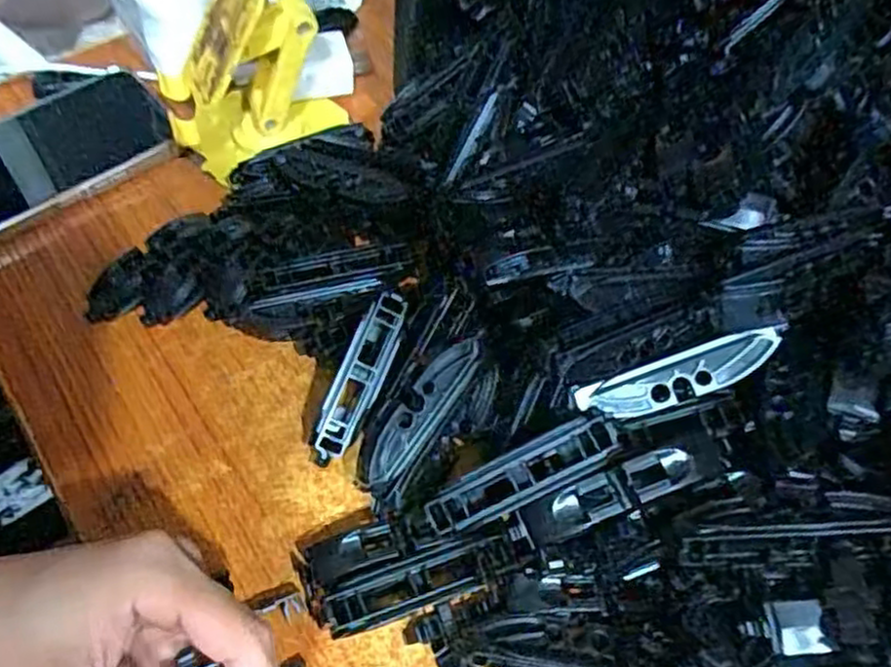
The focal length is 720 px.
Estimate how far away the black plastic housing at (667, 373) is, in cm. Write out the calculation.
Endpoints: (577, 409), (782, 336)
Actual size ≈ 8.2 cm
Size in pixels = √((782 − 577)² + (409 − 336)²) = 218 px
Depth = focal length × actual size / size in pixels = 720 × 8.2 / 218 = 27.1 cm
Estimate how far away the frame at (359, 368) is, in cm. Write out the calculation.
Endpoints: (399, 294), (317, 465)
Actual size ≈ 8.2 cm
Size in pixels = √((399 − 317)² + (465 − 294)²) = 190 px
Depth = focal length × actual size / size in pixels = 720 × 8.2 / 190 = 31.1 cm
